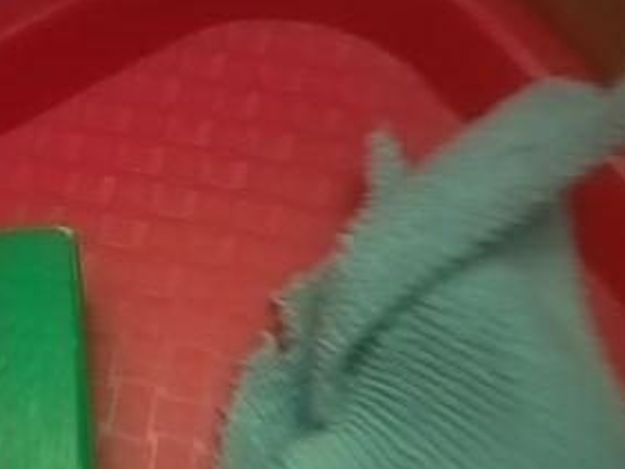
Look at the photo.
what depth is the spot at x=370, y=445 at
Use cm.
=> around 11.0 cm
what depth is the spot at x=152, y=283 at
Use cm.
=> around 13.2 cm
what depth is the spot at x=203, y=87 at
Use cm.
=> around 15.4 cm
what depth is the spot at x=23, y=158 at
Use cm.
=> around 13.7 cm
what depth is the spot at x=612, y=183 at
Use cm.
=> around 14.5 cm
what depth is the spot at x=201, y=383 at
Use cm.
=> around 12.5 cm
